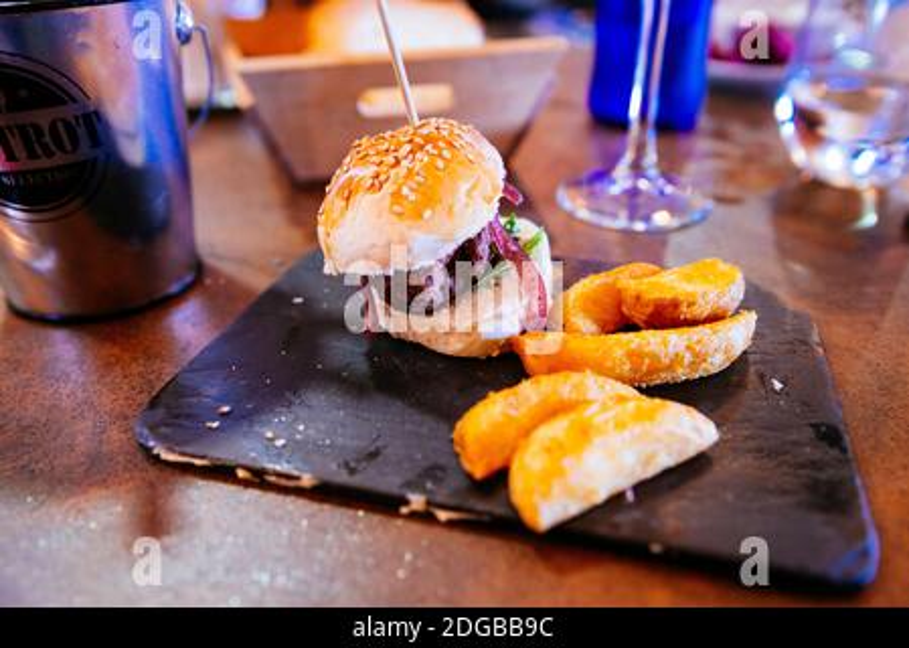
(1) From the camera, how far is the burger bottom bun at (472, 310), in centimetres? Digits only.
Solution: 38.6
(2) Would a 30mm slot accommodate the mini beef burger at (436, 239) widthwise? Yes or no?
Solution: no
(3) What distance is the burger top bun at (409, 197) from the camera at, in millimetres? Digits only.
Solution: 368
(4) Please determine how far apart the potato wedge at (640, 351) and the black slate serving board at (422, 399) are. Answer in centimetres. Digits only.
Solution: 7.3
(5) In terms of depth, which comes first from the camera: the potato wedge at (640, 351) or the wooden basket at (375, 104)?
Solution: potato wedge
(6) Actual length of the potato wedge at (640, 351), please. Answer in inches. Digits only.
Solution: 2.9
